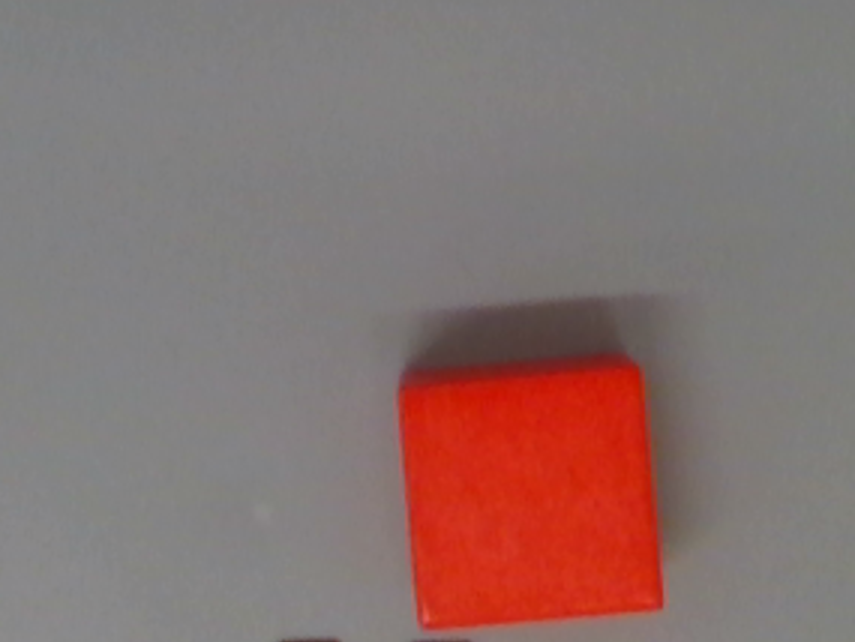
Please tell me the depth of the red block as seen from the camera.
approx. 33.1 cm
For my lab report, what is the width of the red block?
approx. 4.4 cm
